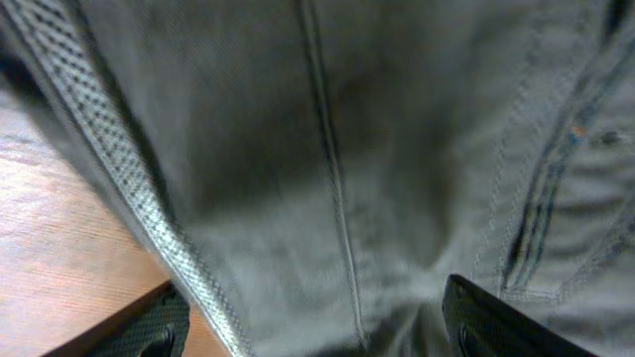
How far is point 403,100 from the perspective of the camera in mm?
94

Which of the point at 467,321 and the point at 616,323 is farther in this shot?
the point at 616,323

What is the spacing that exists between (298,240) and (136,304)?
0.174ft

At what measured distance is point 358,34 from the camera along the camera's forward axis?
82mm

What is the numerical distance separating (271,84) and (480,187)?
80 millimetres

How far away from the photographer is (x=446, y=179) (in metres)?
0.109

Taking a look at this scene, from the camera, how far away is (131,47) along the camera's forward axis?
75 mm

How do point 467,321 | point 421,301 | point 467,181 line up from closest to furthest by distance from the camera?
point 467,321
point 467,181
point 421,301

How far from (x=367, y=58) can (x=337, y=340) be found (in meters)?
0.119

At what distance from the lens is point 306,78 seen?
0.086 meters

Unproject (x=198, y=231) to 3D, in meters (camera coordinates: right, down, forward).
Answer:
(-0.038, 0.017, 0.103)

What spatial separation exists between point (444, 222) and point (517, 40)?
0.206 feet

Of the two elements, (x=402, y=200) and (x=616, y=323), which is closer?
(x=402, y=200)

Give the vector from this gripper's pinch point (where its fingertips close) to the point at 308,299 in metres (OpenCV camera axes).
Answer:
(-0.003, 0.015, 0.033)

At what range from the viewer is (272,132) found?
0.093 metres

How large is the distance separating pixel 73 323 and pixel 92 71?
12.1 centimetres

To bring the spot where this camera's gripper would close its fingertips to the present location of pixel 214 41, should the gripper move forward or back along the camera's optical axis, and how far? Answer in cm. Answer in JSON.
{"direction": "back", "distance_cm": 1.7}

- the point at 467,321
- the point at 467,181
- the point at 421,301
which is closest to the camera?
the point at 467,321

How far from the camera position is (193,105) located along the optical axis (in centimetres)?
8.5

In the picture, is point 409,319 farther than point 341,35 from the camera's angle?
Yes

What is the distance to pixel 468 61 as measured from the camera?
89 millimetres

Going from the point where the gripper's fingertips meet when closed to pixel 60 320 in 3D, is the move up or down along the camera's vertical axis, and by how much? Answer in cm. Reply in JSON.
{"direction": "down", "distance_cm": 2.8}

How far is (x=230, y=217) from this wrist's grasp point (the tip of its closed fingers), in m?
0.035

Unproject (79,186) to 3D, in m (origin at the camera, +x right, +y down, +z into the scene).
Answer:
(-0.080, 0.003, 0.108)

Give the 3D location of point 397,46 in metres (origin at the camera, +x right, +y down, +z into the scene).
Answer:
(0.021, -0.036, 0.085)

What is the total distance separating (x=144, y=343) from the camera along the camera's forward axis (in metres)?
0.073

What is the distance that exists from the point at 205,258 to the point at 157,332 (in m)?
0.032
